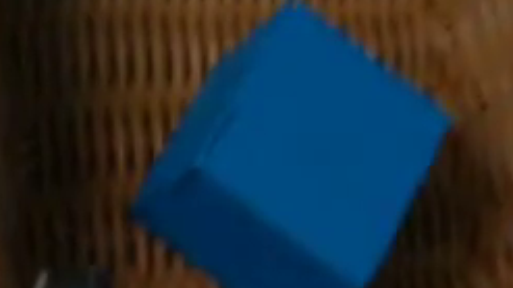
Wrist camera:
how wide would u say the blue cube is 6.3 centimeters
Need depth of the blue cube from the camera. 29.9 centimeters
